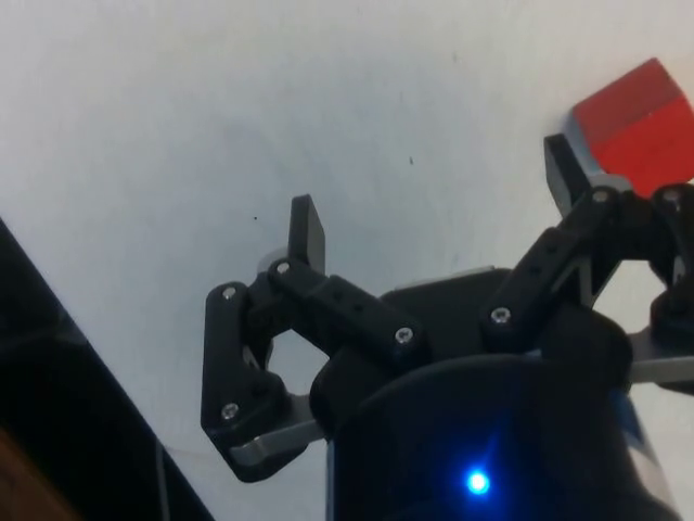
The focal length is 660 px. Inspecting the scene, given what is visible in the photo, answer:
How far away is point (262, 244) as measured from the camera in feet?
1.509

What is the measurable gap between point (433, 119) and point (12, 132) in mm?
265

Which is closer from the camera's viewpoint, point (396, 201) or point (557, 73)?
point (557, 73)

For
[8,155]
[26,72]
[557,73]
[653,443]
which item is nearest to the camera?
[557,73]

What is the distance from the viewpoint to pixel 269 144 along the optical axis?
1.344 feet

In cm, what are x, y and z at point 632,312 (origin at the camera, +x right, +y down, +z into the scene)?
(20.0, 2.8, 46.9)

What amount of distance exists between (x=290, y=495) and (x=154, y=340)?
230 mm

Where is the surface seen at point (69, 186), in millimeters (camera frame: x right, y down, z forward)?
(-187, -58, 444)

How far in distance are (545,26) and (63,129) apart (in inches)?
11.55

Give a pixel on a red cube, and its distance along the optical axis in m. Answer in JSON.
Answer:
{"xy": [634, 126], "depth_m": 0.331}

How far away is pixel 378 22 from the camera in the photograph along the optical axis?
1.171ft

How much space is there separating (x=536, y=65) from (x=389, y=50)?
0.081m

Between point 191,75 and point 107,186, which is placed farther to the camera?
point 107,186

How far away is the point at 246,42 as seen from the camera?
37.1cm

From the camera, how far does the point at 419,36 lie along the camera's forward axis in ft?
1.180

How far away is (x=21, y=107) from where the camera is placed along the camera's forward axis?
410 millimetres

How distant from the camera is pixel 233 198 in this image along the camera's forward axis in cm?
43.7

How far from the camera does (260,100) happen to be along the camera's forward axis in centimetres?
39.2
